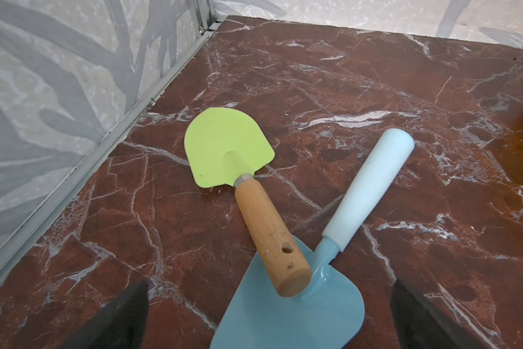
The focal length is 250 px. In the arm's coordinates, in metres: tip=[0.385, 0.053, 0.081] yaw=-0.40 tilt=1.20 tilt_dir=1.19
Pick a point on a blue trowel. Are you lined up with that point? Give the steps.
Blue trowel: pixel (288, 319)
Where the gripper would land if it went straight down: (272, 320)
Error right in the picture ≈ 0.009 m
Error up in the picture ≈ 0.001 m
Picture right, in the arm's axes = (cos(yaw), sin(yaw)) = (cos(-0.40), sin(-0.40)) = (0.921, -0.389)
Picture up, in the arm's axes = (-sin(yaw), cos(yaw)) = (0.389, 0.921)
Move = error right × picture right + error up × picture up = 0.009 × (0.921, -0.389) + 0.001 × (0.389, 0.921) = (0.009, -0.003) m
Goal = tip + move = (0.385, 0.053) + (0.009, -0.003) = (0.394, 0.050) m
Distance to move = √(0.009² + (-0.003)²) = 0.009 m
Lined up (within 0.02 m)? 0.009 < 0.02, so yes
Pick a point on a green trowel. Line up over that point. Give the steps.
Green trowel: pixel (229, 147)
Where the gripper would land if it went straight down: (272, 320)
Error right in the picture ≈ -0.038 m
Error up in the picture ≈ 0.128 m
Picture right, in the arm's axes = (cos(yaw), sin(yaw)) = (cos(-0.40), sin(-0.40)) = (0.921, -0.389)
Picture up, in the arm's axes = (-sin(yaw), cos(yaw)) = (0.389, 0.921)
Move = error right × picture right + error up × picture up = -0.038 × (0.921, -0.389) + 0.128 × (0.389, 0.921) = (0.015, 0.133) m
Goal = tip + move = (0.385, 0.053) + (0.015, 0.133) = (0.400, 0.186) m
Distance to move = √(0.015² + 0.133²) = 0.134 m
Lined up to begin with (within 0.02 m)? 0.134 ≥ 0.02, so no
